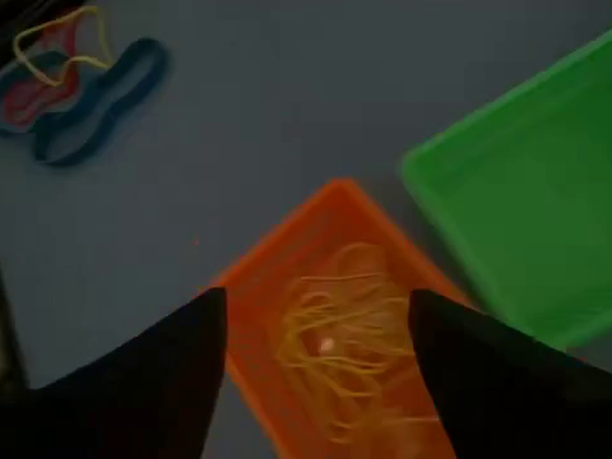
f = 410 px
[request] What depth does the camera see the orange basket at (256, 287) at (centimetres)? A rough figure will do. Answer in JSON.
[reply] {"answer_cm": 26}
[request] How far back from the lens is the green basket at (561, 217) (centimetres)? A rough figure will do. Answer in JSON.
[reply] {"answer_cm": 25}
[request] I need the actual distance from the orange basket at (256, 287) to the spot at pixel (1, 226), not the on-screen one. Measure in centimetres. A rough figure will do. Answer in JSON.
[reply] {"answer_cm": 27}
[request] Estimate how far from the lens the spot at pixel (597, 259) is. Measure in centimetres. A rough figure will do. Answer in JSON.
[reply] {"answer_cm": 24}
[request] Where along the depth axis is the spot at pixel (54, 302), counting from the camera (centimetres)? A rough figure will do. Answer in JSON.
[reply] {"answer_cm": 32}
